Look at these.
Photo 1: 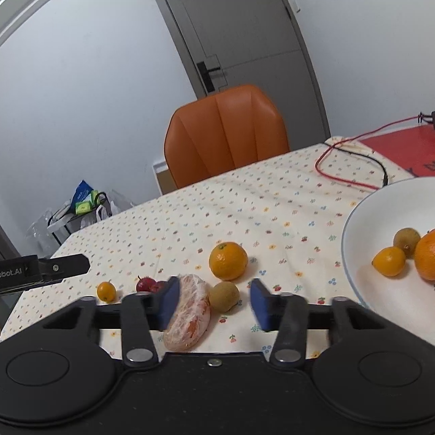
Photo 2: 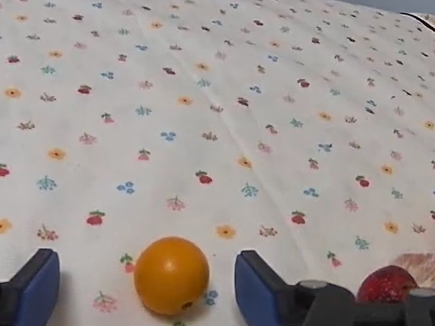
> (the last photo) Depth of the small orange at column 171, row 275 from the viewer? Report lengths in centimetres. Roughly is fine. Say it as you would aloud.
sixteen centimetres
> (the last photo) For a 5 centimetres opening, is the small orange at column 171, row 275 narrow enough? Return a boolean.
true
